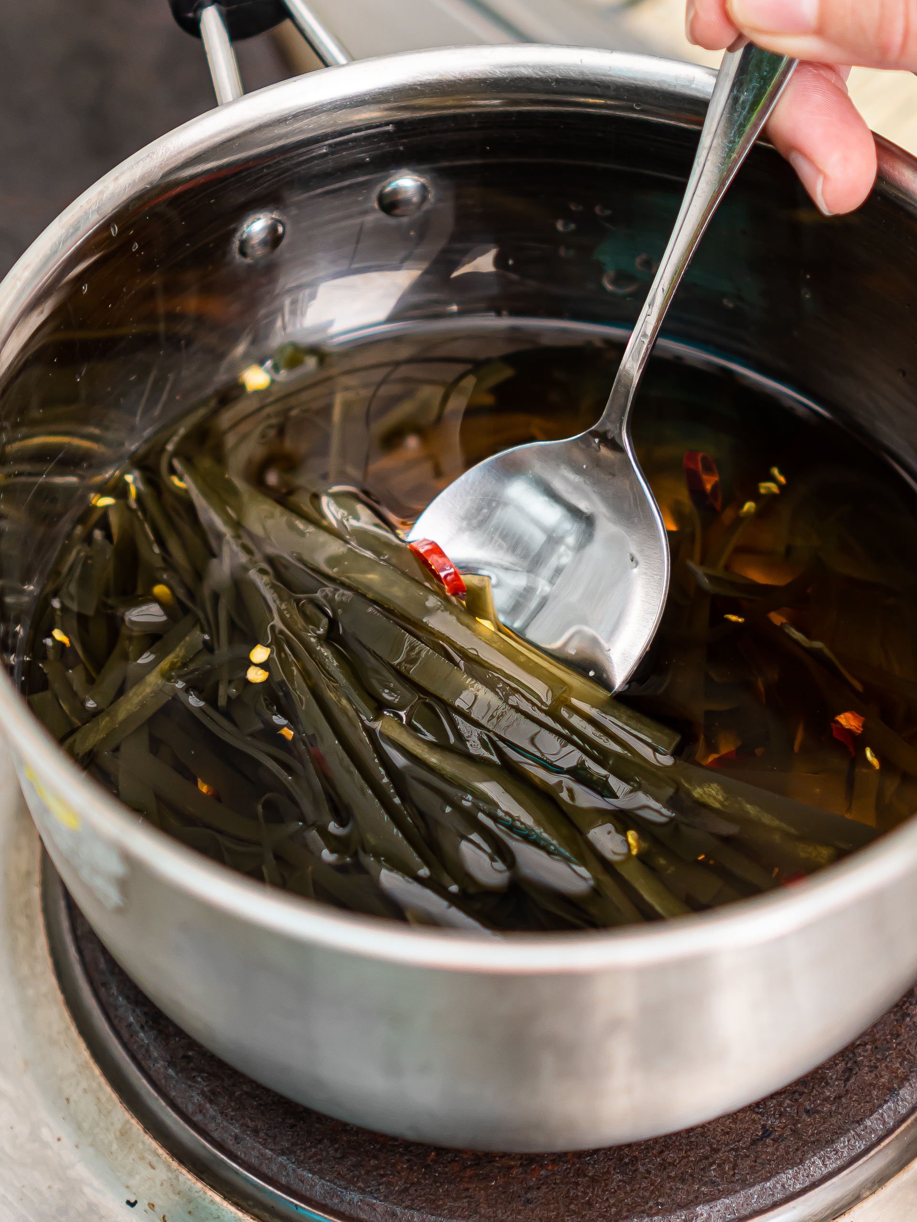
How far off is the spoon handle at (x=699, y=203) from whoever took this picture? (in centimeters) It's roughly 25.3 cm from the lens.
